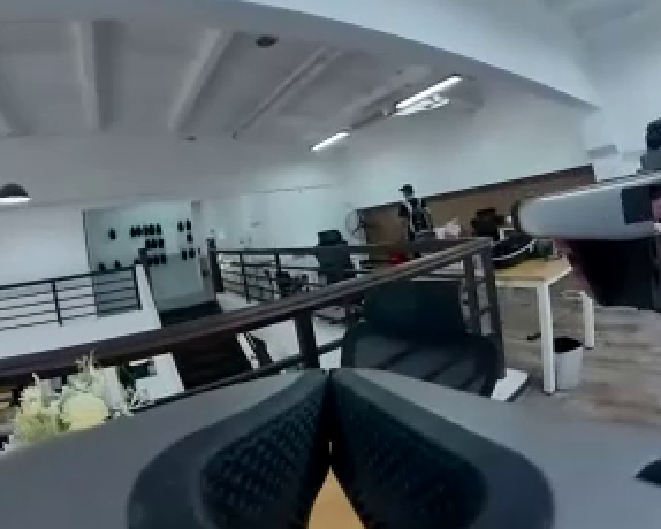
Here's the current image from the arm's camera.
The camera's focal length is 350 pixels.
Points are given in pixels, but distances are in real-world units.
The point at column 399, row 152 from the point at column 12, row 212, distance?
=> Close to 765 cm.
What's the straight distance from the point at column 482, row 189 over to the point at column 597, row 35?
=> I get 324 cm.
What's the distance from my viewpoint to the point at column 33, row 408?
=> Around 40 cm.
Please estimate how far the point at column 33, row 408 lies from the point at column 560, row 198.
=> Just about 65 cm.
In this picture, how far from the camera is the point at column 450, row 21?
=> 192 cm from the camera.
